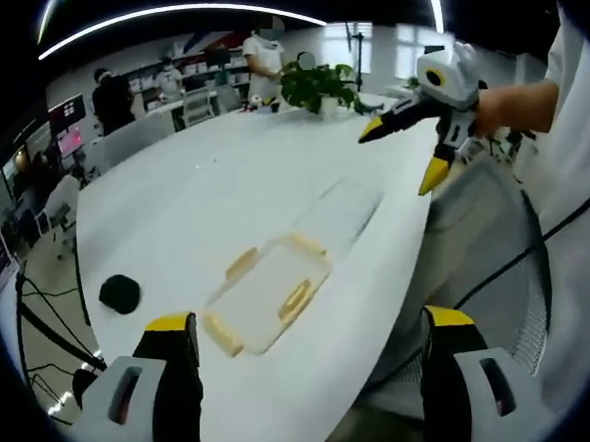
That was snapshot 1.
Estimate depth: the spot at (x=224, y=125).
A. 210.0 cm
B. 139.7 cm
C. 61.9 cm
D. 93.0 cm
D.
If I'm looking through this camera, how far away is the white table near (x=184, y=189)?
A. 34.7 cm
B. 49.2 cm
B.
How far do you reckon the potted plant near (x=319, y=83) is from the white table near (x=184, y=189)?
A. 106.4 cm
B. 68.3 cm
B.
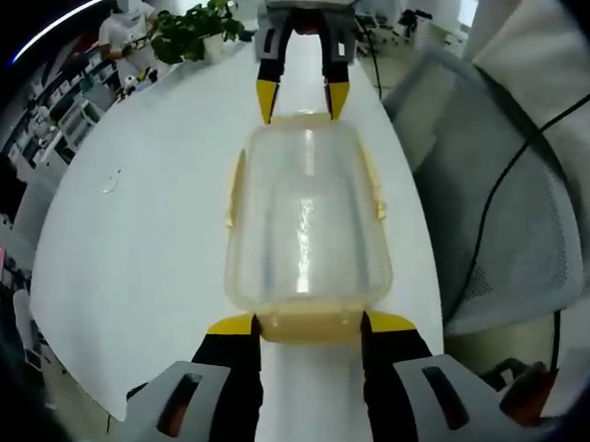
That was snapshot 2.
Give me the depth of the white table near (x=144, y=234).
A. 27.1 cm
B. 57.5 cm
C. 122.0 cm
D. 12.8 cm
A.
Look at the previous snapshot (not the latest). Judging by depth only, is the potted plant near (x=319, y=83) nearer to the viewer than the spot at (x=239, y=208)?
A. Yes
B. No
B.
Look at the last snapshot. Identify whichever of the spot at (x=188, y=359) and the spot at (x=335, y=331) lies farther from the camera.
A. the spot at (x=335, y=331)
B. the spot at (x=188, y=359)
B.
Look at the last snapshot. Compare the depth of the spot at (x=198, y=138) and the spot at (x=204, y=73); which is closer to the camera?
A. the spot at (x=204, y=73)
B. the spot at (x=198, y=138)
B.
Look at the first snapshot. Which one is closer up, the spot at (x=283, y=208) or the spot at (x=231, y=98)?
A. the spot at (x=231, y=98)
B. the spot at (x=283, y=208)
B.
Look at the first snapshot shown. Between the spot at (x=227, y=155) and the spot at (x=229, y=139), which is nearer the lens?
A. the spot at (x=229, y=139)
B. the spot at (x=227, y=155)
B.
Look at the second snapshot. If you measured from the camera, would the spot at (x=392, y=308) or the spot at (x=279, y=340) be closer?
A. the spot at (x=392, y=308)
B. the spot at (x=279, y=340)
B.
